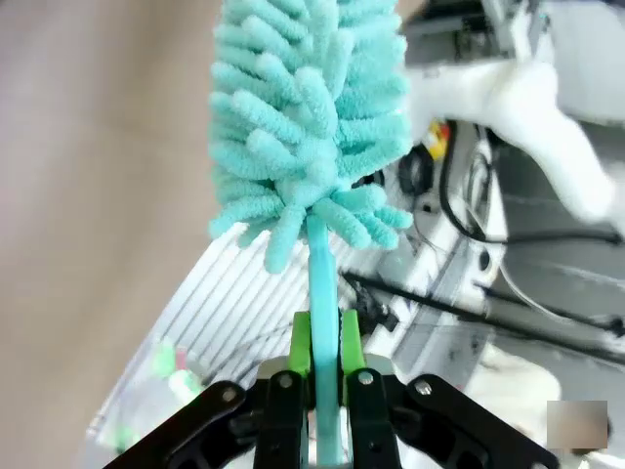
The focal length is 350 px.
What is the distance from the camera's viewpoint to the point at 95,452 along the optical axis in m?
0.494

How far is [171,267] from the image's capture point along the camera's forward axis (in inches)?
15.31

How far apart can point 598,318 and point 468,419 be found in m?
2.620

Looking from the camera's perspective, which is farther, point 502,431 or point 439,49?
point 439,49

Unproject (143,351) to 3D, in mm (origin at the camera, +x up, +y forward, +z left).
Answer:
(-184, 520, 281)

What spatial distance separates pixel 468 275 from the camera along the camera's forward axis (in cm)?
109.5

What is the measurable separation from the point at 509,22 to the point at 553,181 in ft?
4.118

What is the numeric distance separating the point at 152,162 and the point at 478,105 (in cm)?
56.8

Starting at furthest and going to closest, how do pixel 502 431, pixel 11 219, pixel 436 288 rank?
pixel 436 288
pixel 11 219
pixel 502 431

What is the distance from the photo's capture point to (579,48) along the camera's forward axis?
84.67 inches

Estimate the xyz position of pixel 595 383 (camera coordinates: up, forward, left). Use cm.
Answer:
(-91.0, 159.4, -178.5)

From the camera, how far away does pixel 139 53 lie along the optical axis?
0.304 m

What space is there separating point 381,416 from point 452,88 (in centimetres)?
67.4

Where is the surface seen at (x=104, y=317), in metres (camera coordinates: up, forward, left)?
(-0.086, 0.341, 0.233)

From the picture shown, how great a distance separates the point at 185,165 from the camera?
0.375 m

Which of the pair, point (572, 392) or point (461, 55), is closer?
point (572, 392)

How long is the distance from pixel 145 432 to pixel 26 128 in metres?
0.495

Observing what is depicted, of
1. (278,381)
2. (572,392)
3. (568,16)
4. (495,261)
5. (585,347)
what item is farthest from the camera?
(568,16)

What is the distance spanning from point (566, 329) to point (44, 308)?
265.0cm

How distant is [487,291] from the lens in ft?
4.215

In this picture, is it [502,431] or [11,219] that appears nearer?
[502,431]

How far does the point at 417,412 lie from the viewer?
0.093m

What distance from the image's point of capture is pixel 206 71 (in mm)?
362
